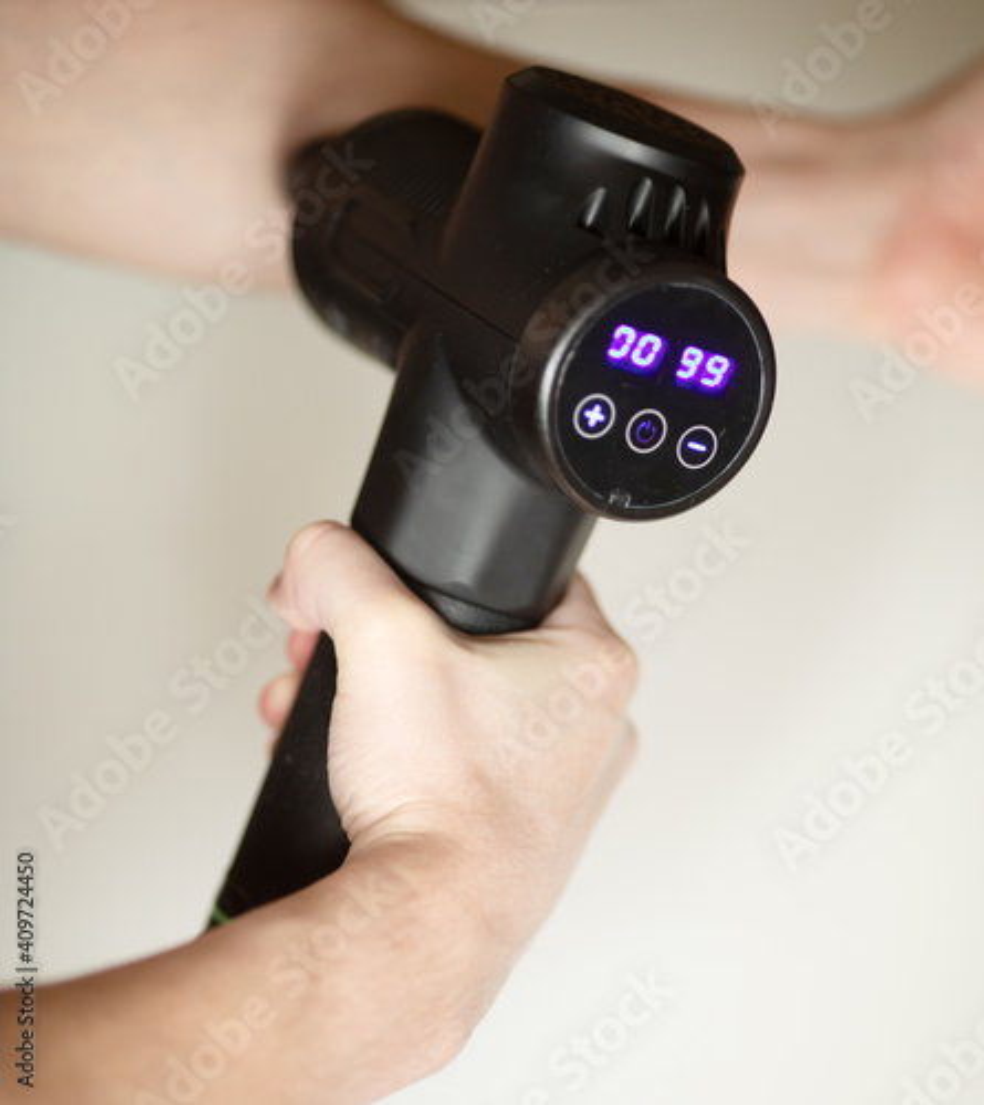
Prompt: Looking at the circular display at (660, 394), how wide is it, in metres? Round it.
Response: Approximately 0.06 metres.

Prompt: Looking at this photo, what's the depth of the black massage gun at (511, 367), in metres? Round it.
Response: Close to 0.48 metres.

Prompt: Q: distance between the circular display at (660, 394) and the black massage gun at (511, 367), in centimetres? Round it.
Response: Around 3 centimetres.

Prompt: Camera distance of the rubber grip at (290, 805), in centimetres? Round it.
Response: Approximately 55 centimetres.

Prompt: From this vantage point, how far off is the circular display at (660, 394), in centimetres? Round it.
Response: Maybe 48 centimetres.

